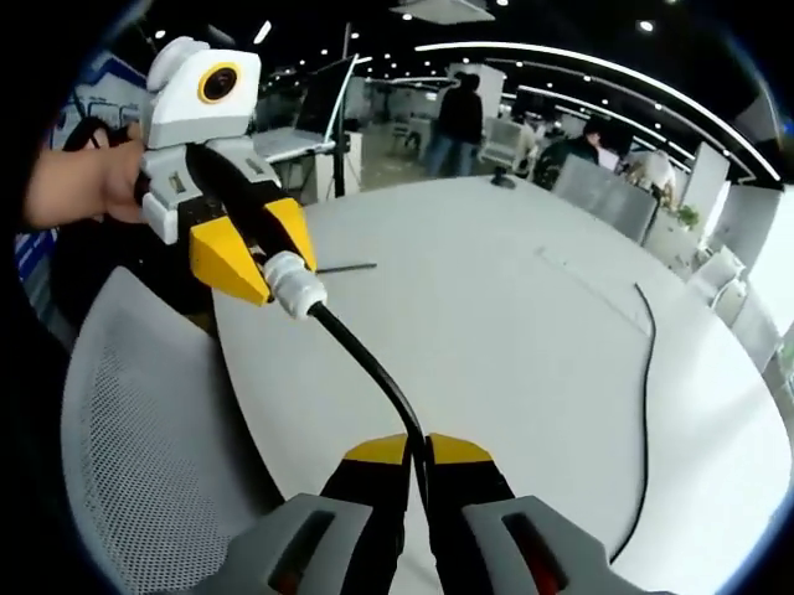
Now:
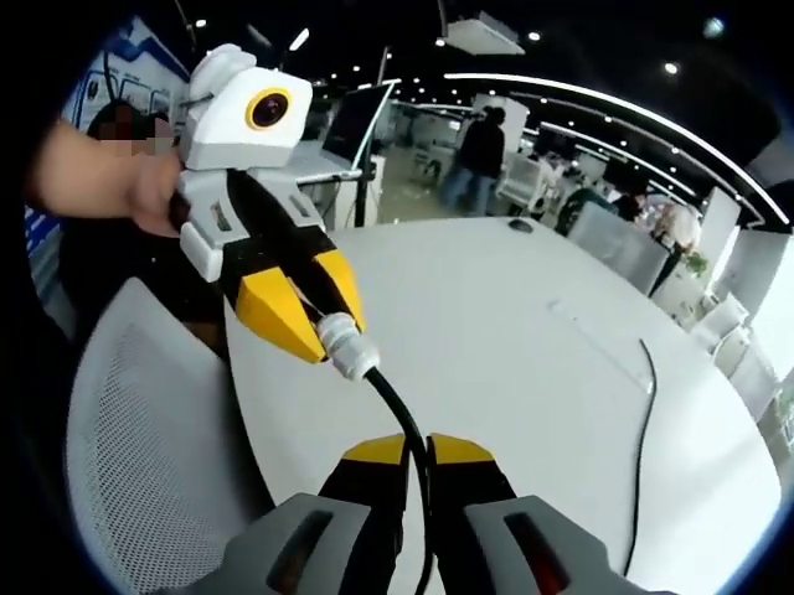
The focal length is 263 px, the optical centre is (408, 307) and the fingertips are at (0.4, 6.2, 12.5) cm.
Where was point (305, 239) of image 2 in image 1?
[258, 193]
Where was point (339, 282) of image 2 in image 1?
[287, 224]
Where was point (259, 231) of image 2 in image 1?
[214, 191]
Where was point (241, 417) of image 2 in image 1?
[235, 398]
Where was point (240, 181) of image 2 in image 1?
[197, 152]
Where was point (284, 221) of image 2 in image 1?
[238, 179]
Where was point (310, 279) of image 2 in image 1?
[261, 227]
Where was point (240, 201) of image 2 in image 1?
[196, 168]
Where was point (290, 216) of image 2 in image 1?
[245, 174]
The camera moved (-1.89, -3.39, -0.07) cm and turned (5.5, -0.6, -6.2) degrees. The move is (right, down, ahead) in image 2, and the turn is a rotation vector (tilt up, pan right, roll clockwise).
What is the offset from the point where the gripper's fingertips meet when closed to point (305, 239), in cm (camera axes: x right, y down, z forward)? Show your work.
Same point in image 1: (258, 193)
Lens distortion: too large to triangulate
Depth ≈ 13.4 cm
Right of the camera ≈ -5.7 cm
Down from the camera ≈ -3.8 cm
From the fingertips = (right, down, depth) − fingertips = (-5.7, -3.8, 13.4) − (0.4, 6.2, 12.5) = (-6.1, -10.0, 0.9) cm
Between the fingers? no
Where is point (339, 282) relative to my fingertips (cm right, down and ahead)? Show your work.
Same point in image 1: (287, 224)
Lens distortion: too large to triangulate
Depth ≈ 13.1 cm
Right of the camera ≈ -3.6 cm
Down from the camera ≈ -1.3 cm
From the fingertips = (right, down, depth) − fingertips = (-3.6, -1.3, 13.1) − (0.4, 6.2, 12.5) = (-4.0, -7.5, 0.6) cm
Between the fingers? no
